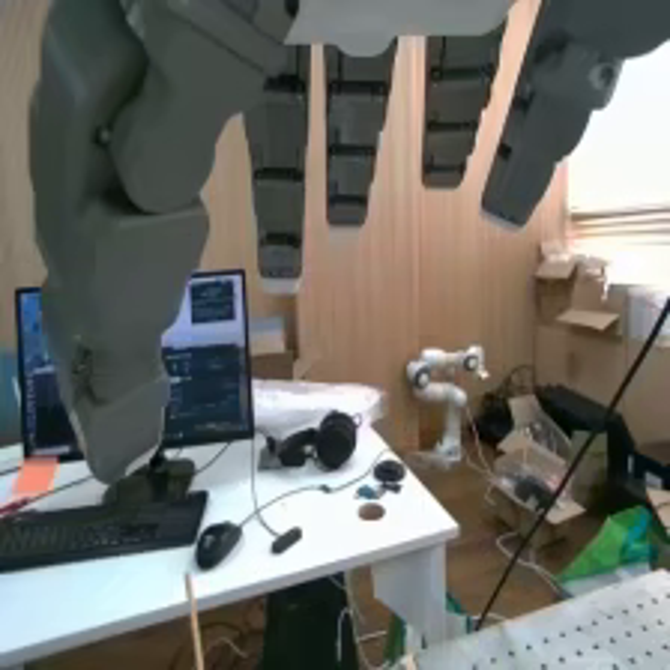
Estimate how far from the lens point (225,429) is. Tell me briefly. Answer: The camera is 1.01 meters from point (225,429).
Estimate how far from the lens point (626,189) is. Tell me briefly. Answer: The camera is 2.69 meters from point (626,189).
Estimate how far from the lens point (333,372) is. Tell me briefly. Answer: The camera is 2.65 meters from point (333,372).
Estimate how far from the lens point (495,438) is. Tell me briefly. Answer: The camera is 2.93 meters from point (495,438).
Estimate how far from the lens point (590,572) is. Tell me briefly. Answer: The camera is 1.61 meters from point (590,572).
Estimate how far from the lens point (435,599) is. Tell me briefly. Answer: The camera is 0.83 meters from point (435,599).
